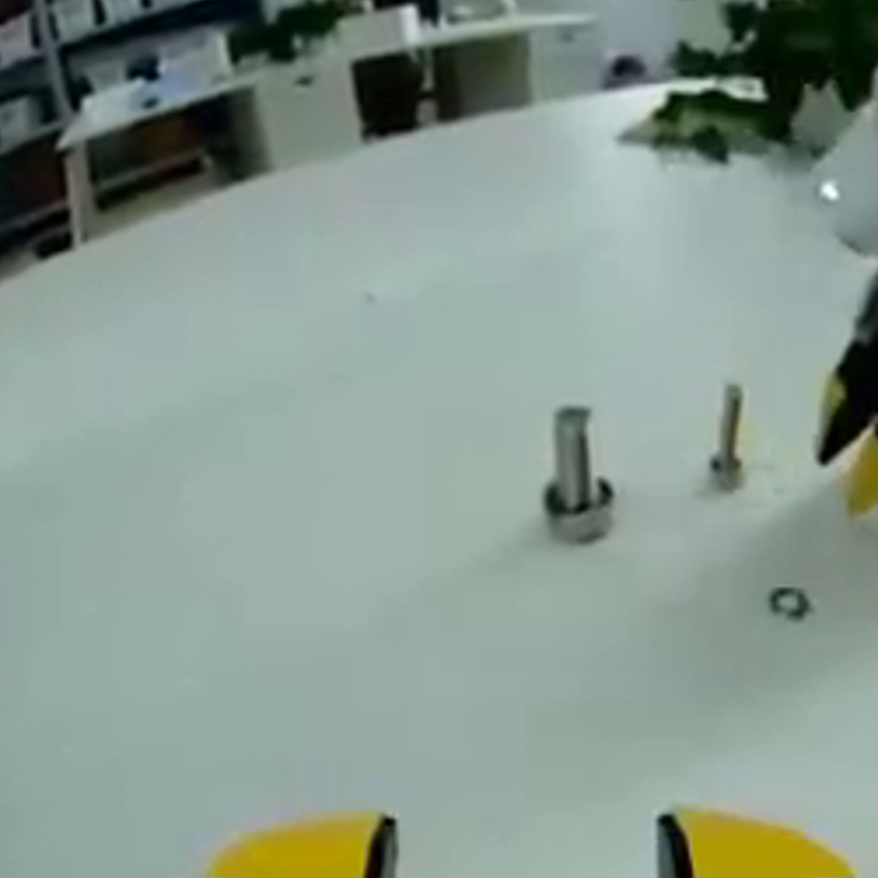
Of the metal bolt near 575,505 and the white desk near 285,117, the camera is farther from the white desk.
